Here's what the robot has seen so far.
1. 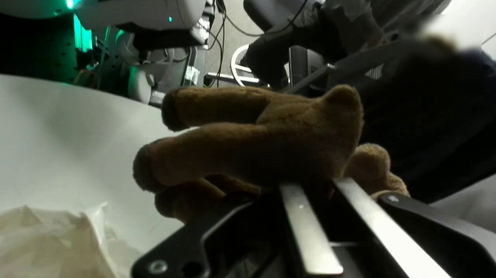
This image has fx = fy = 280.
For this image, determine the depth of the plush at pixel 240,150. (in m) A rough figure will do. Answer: 0.11 m
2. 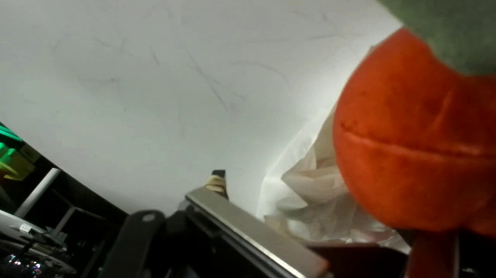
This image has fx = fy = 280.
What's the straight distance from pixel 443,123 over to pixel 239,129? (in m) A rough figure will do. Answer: 0.12 m
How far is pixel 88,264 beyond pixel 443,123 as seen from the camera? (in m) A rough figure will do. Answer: 3.64 m
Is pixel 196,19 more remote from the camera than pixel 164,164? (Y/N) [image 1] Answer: Y
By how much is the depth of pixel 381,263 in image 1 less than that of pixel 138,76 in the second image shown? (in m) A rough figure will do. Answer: 0.08 m
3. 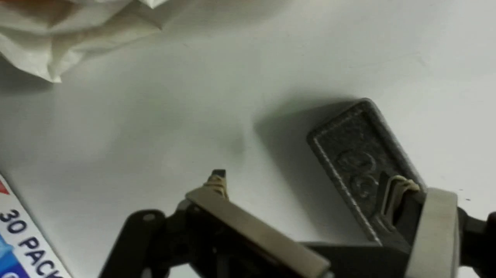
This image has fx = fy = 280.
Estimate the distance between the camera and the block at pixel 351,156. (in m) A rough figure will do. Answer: 0.20 m
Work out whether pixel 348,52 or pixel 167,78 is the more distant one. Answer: Pixel 167,78
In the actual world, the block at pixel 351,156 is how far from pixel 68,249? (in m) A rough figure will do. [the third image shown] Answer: 0.36 m
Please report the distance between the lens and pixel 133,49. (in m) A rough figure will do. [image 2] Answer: 0.15 m
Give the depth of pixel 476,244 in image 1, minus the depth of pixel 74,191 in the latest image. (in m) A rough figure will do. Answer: -0.24 m
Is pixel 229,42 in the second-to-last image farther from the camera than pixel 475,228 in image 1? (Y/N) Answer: Y
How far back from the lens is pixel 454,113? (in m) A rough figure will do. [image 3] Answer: 0.20 m
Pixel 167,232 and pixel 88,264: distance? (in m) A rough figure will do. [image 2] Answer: 4.46 m
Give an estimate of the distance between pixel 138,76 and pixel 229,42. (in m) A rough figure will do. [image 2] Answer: 0.06 m
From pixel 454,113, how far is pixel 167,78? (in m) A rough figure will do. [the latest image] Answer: 0.23 m
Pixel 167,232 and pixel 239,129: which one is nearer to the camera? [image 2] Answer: Pixel 167,232
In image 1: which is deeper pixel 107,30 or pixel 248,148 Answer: Pixel 107,30
